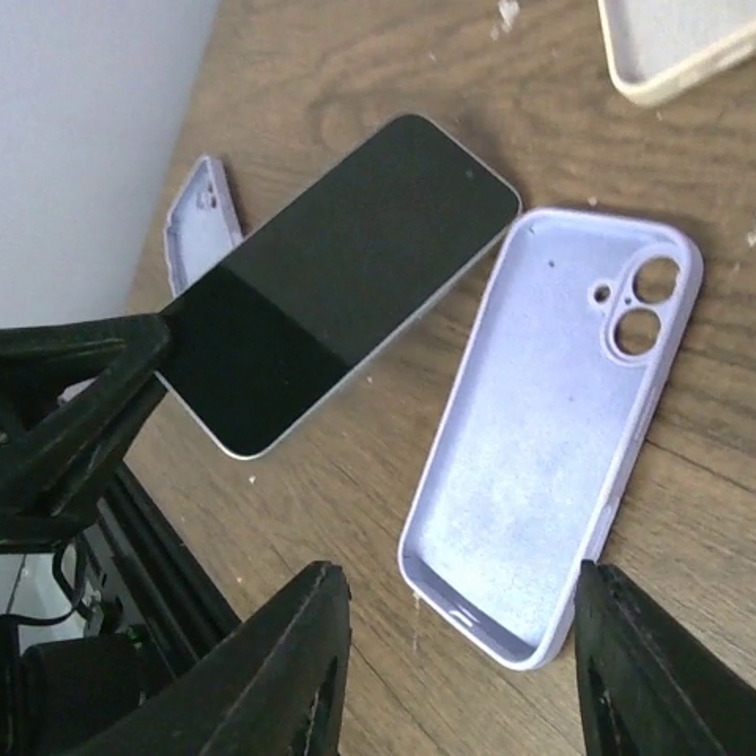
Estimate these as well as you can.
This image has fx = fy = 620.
Compared with the beige case seen at (667, 46), is the phone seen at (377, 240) down or up in the picture? -> down
Relative to the gripper, is the phone positioned on the left or the right in this image? -> left
What horizontal direction, left or right, takes the beige case seen at (667, 46) to the phone in this picture? -> left
